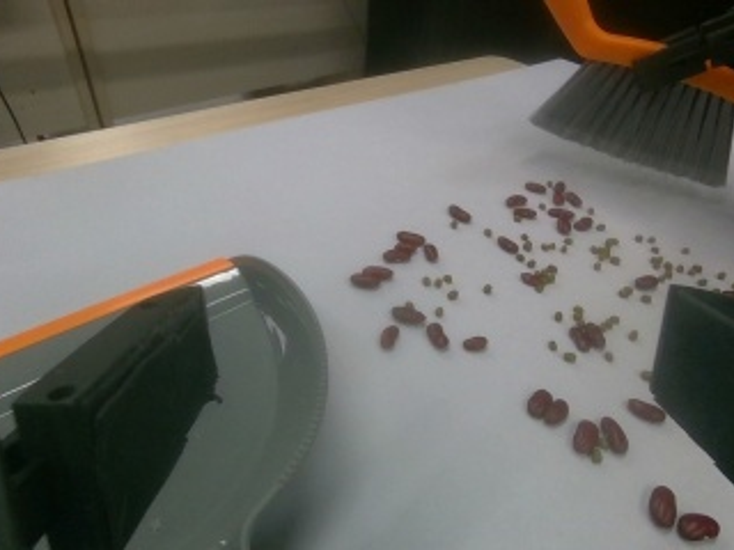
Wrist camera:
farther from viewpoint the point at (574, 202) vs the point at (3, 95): the point at (3, 95)
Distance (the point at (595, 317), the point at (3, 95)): 1382 mm
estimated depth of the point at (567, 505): 178 mm
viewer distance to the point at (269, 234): 295 mm
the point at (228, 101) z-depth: 1529 mm
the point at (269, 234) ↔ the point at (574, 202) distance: 210 mm
